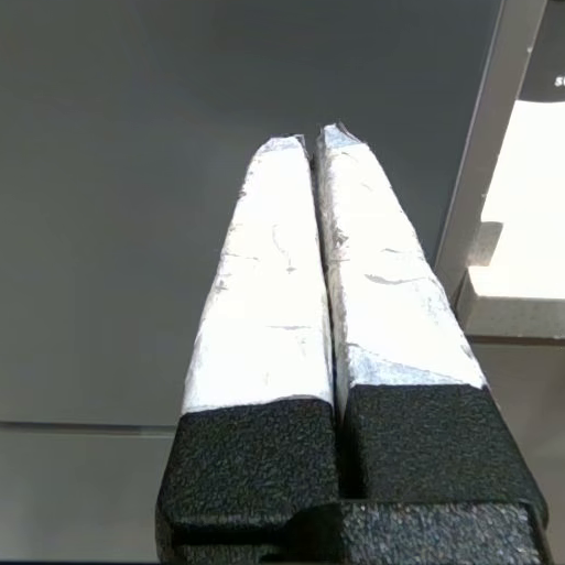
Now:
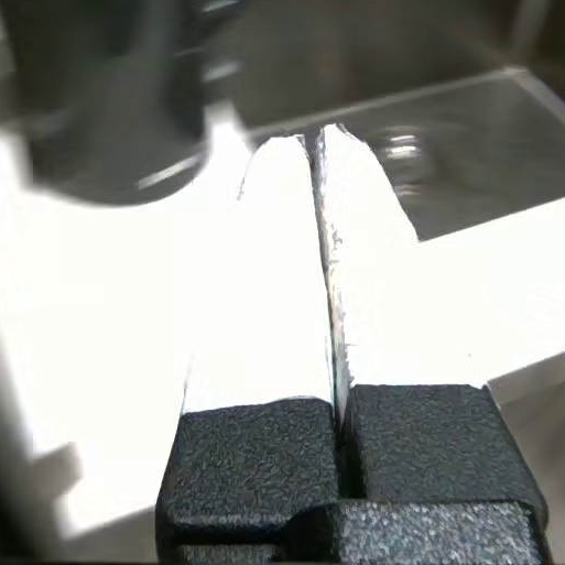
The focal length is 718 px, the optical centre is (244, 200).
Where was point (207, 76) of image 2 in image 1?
out of view
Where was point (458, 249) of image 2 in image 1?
out of view
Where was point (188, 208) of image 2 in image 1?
out of view
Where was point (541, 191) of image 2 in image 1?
out of view
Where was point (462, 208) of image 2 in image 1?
out of view
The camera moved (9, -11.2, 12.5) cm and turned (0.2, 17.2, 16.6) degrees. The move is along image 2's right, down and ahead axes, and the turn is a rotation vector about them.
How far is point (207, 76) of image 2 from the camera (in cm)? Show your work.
Same point in image 1: out of view, so can't triangulate
Depth ≈ 45.1 cm
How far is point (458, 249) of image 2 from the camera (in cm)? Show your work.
Same point in image 1: out of view, so can't triangulate
Depth ≈ 44.3 cm
